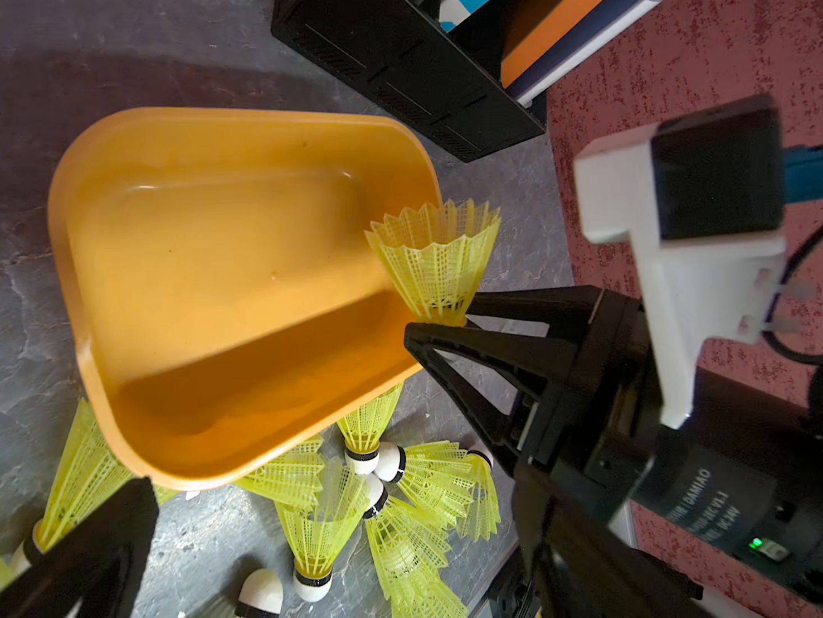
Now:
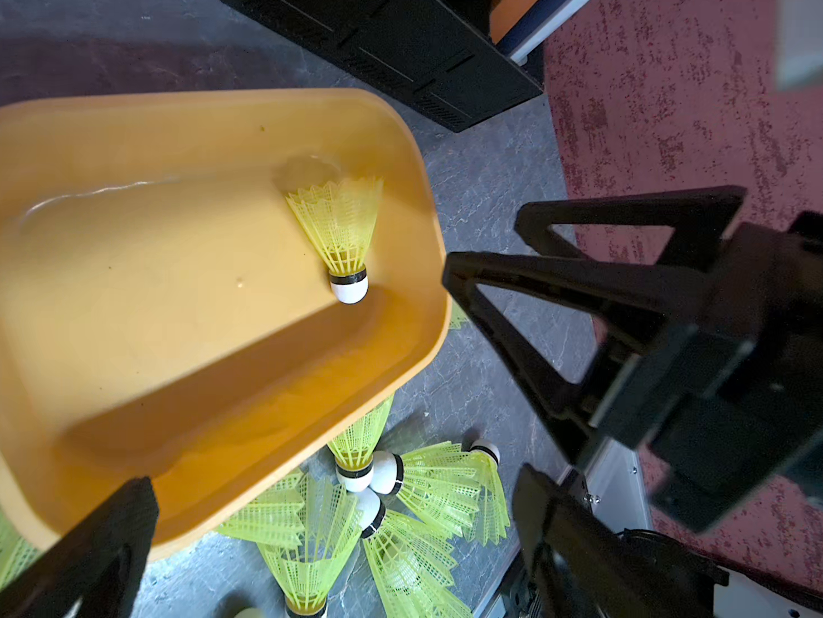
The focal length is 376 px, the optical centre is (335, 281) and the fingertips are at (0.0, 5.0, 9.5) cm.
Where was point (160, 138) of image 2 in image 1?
[226, 145]
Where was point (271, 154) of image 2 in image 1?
[308, 167]
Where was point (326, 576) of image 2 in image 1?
[336, 539]
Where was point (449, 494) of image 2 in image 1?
[446, 485]
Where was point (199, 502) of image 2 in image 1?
[232, 455]
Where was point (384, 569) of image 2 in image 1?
[384, 548]
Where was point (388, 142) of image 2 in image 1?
[407, 166]
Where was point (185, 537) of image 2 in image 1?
[222, 479]
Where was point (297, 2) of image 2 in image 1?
[338, 42]
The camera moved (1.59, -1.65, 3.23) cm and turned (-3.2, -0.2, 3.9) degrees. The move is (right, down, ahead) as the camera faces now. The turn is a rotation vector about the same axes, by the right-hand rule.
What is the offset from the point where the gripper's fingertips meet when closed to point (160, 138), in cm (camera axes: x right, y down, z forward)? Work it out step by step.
In image 1: (226, 145)
Lens distortion: small
With the camera's turn undone = (226, 145) rotated by (3.2, 0.2, -3.9) degrees = (215, 129)
Parallax in x = 215 - 160 = 55 px
Pixels from centre = 215 - 335 = -120 px
Depth = (focal length × move right - pixels from centre × move ahead) / parallax = (376 × 1.59 - (-120) × 3.23) / 55 = (597.84 - (-387.6)) / 55 = 985.44 / 55 = 17.9 cm
Right of the camera ≈ -8.3 cm
Down from the camera ≈ -6.4 cm
Offset = (right, down, depth) - fingertips = (-8.3, -6.4, 17.9) - (0.0, 5.0, 9.5) = (-8.3, -11.4, 8.4) cm
Is that point where the fingertips would close? no
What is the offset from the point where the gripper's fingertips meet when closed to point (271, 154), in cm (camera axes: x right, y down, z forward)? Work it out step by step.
In image 1: (308, 167)
Lens distortion: small
With the camera's turn undone = (308, 167) rotated by (3.2, 0.2, -3.9) degrees = (300, 146)
Parallax in x = 300 - 271 = 29 px
Pixels from centre = 300 - 335 = -35 px
Depth = (focal length × move right - pixels from centre × move ahead) / parallax = (376 × 1.59 - (-35) × 3.23) / 29 = (597.84 - (-113.05)) / 29 = 710.89 / 29 = 24.5 cm
Right of the camera ≈ -4.2 cm
Down from the camera ≈ -7.7 cm
Offset = (right, down, depth) - fingertips = (-4.2, -7.7, 24.5) - (0.0, 5.0, 9.5) = (-4.2, -12.7, 15.0) cm
Is that point where the fingertips would close? no
